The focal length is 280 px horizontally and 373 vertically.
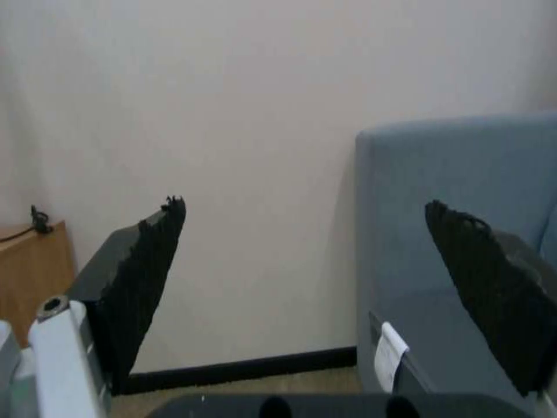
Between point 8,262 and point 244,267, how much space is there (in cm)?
54.1

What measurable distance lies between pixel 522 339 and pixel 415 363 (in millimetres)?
432

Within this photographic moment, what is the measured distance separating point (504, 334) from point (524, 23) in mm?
1020

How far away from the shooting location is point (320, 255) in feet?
2.830

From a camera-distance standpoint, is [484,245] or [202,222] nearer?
[484,245]

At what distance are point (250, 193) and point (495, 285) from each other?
2.459ft

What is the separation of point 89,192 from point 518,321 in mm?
934

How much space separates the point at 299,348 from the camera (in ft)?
2.977

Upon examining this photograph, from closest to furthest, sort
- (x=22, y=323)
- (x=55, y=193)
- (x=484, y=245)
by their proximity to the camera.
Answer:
(x=484, y=245), (x=22, y=323), (x=55, y=193)

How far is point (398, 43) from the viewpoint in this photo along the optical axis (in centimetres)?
77.6

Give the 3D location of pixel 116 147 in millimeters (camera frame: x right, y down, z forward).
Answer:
(-451, -129, 778)

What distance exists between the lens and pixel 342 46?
0.770 meters

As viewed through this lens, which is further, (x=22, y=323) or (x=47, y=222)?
(x=47, y=222)

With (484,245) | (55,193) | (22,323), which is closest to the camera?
(484,245)

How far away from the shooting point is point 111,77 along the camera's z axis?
2.464 feet

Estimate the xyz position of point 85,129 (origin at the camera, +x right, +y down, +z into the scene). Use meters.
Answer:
(-0.530, -0.166, 0.767)

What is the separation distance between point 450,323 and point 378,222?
22.4cm

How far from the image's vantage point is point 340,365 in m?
0.916

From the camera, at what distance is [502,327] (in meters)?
0.086

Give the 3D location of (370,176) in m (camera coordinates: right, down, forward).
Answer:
(0.224, -0.061, 0.692)

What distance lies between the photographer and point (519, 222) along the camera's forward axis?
2.179 ft

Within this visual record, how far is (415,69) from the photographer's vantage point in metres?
0.790

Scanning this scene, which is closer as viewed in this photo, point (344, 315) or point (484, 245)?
point (484, 245)
